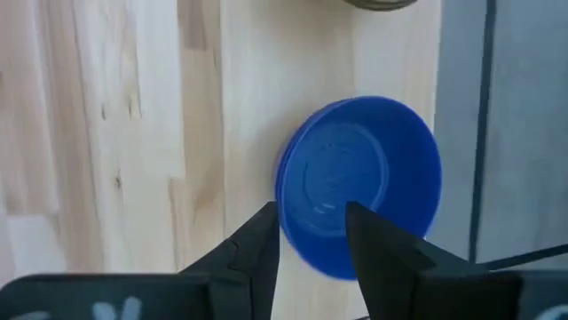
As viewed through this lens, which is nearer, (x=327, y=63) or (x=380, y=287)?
(x=380, y=287)

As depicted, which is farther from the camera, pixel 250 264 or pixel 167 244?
pixel 167 244

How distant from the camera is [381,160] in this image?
24.3cm

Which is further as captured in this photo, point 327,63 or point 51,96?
point 51,96

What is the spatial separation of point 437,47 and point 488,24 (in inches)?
58.62

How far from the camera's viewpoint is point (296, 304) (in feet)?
0.856

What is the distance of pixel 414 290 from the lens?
60 mm

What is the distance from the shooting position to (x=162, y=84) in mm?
320

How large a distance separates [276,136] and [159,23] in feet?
0.679

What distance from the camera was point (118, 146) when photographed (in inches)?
12.31

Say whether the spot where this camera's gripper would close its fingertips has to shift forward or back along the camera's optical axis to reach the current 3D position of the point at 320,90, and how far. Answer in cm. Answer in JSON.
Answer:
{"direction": "forward", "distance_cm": 11.5}

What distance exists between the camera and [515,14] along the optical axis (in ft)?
4.542

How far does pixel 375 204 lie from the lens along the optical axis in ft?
0.822

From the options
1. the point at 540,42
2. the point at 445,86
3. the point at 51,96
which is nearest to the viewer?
the point at 51,96

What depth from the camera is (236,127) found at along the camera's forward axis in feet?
0.678

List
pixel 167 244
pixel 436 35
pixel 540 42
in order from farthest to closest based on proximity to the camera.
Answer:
pixel 540 42, pixel 167 244, pixel 436 35

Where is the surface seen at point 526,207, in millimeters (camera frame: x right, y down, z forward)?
(1362, 259, 1610)

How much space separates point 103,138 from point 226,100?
187mm

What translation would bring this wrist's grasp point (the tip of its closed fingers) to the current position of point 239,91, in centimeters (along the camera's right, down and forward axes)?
(-4.3, -6.8, 9.5)

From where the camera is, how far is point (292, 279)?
25.6 centimetres

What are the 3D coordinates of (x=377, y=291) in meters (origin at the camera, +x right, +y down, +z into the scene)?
(0.025, 0.035, 0.079)

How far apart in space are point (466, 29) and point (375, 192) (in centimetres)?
147.1

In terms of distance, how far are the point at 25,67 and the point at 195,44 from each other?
164 mm

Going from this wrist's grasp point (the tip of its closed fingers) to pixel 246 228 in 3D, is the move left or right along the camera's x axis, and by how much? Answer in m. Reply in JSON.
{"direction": "left", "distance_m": 0.022}

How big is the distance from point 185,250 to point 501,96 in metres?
1.689

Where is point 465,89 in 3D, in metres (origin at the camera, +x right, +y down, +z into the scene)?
(0.867, -0.347, 1.376)

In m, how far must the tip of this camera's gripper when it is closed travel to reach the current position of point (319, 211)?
0.130
